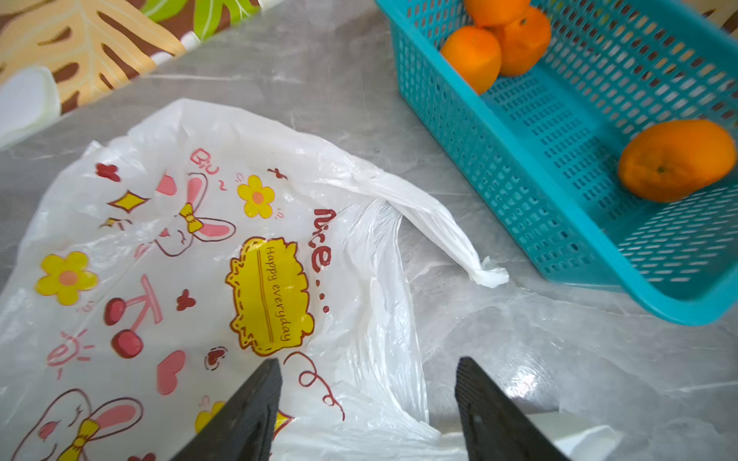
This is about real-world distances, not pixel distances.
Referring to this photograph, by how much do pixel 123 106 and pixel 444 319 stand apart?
43.2 cm

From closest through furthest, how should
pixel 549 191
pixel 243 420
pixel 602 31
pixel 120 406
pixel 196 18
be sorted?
pixel 243 420, pixel 549 191, pixel 120 406, pixel 602 31, pixel 196 18

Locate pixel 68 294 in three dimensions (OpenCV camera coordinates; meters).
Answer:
(-0.251, 0.052, 0.216)

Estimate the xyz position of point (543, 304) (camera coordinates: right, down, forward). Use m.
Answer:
(0.170, 0.069, 0.249)

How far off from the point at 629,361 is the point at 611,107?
0.27 m

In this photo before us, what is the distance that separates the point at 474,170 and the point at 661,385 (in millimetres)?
243

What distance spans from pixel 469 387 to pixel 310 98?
33.7cm

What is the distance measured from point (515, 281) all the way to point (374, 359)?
157mm

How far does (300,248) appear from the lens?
256mm

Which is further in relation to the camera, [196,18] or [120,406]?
[196,18]

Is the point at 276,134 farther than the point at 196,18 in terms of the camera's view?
No

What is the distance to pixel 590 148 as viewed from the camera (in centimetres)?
31.6

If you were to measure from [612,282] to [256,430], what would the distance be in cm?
22.3

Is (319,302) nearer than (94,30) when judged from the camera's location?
Yes

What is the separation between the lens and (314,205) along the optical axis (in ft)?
0.86

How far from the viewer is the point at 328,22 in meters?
0.39

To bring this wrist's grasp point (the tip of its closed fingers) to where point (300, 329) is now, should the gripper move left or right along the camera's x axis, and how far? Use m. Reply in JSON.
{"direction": "left", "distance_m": 0.059}

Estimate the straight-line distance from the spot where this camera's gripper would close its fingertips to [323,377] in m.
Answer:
0.14

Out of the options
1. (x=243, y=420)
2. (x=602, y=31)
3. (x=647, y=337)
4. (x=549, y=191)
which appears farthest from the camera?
(x=602, y=31)

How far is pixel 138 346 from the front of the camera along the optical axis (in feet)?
0.72

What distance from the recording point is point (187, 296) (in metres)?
0.23

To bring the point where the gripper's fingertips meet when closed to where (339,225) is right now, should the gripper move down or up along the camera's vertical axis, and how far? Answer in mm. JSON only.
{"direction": "up", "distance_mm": 53}

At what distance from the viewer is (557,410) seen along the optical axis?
218mm

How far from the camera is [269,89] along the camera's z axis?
0.33m

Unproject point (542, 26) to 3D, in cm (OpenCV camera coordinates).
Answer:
(21.4, -23.1, 31.6)

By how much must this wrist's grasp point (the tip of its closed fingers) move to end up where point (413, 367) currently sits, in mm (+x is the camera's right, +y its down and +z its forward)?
(40, 62, 128)

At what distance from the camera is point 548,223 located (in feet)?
0.66
